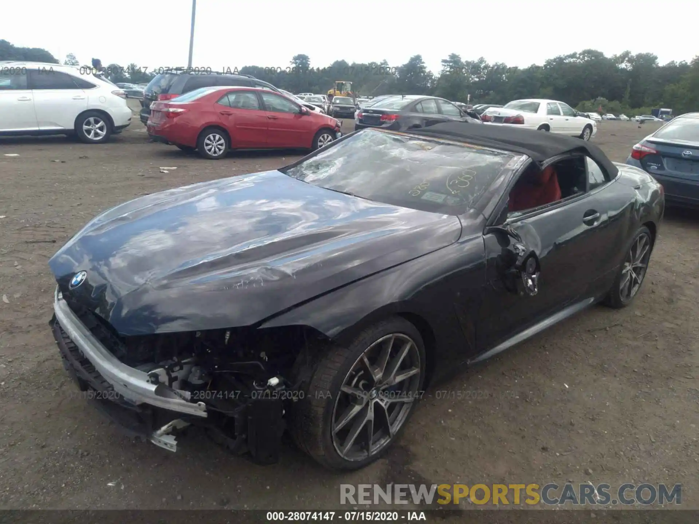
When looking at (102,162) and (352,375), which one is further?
(102,162)

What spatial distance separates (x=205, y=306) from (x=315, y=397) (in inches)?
23.5

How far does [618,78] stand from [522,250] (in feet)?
291

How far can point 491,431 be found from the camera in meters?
3.10

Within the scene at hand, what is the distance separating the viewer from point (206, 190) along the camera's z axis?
3.65m

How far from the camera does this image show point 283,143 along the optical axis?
38.8 ft

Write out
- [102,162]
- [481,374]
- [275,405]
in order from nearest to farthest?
[275,405], [481,374], [102,162]

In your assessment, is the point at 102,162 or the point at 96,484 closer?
the point at 96,484

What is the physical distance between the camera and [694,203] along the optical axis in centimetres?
725

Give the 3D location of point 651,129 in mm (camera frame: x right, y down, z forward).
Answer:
(15358, -6757, 28328)

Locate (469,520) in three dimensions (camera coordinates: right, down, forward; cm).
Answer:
(53, 116, 249)

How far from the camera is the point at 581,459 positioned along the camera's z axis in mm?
2918

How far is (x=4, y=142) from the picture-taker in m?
11.8

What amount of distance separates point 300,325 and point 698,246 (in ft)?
20.9

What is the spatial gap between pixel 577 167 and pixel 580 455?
6.85ft

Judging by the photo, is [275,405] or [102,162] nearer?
[275,405]

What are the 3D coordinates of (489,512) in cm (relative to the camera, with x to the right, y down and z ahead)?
(64, 115, 255)

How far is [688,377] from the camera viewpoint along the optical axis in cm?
380

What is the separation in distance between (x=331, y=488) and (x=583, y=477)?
1.28 meters

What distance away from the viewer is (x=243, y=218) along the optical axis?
3.04m

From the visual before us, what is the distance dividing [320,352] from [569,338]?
2.60 metres

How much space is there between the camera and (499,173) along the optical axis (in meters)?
3.36

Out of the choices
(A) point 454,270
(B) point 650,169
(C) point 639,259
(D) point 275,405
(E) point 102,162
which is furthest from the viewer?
(E) point 102,162
